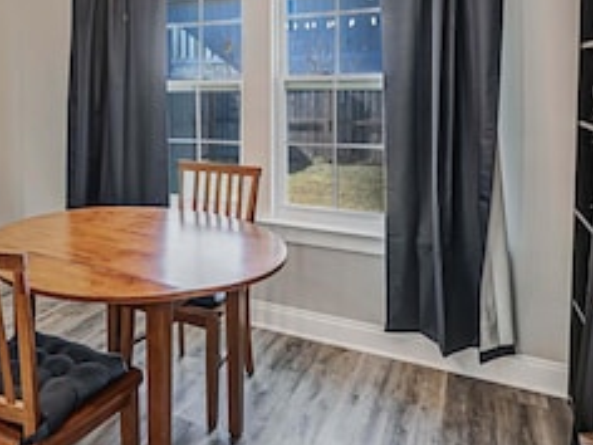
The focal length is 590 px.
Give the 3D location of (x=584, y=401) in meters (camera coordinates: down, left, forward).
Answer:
(0.40, -0.65, 1.88)

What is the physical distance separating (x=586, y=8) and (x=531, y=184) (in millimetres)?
818

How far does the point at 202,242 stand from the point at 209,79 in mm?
1573

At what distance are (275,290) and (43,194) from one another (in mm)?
1740

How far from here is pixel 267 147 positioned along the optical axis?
3481mm

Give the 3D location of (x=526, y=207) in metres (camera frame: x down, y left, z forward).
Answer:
(-0.12, -0.96, 3.17)

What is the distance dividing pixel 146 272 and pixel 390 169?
5.32 ft

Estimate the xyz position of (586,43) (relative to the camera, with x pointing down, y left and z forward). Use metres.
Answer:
(-0.72, -1.05, 2.61)

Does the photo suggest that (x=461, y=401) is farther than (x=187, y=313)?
Yes

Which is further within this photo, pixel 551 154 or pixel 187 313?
pixel 551 154

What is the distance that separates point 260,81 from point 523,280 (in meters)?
1.56

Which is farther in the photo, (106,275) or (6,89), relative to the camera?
(6,89)

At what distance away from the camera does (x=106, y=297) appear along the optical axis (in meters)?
1.68

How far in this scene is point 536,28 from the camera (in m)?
2.99

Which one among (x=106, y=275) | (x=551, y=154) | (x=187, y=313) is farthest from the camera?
(x=551, y=154)

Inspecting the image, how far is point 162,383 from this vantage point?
198 cm

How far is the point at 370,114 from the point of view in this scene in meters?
3.37

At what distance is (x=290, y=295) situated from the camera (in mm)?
3612

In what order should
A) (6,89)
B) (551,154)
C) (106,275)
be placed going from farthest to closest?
(6,89) → (551,154) → (106,275)

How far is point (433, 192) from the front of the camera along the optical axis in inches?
122

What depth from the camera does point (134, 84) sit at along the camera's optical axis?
3.44m

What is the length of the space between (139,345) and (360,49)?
1986mm

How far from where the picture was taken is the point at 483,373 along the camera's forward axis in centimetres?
337
